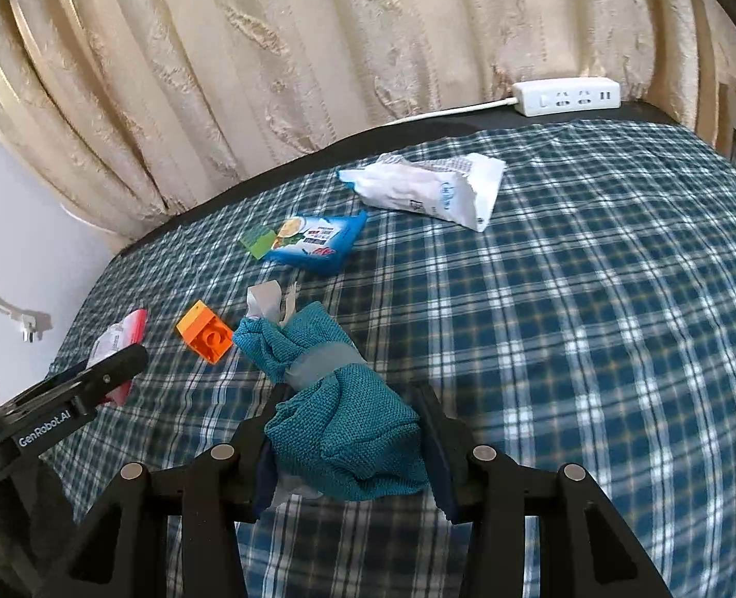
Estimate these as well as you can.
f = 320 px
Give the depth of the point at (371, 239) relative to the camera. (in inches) Approx. 10.4 inches.
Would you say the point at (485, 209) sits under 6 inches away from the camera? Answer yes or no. No.
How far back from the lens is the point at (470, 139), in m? Approx. 0.332 metres.
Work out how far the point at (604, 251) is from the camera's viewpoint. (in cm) Approx. 17.4 centimetres.
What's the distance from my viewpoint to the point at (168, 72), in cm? Approx. 28.7 centimetres.
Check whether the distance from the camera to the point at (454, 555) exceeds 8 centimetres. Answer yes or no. Yes.
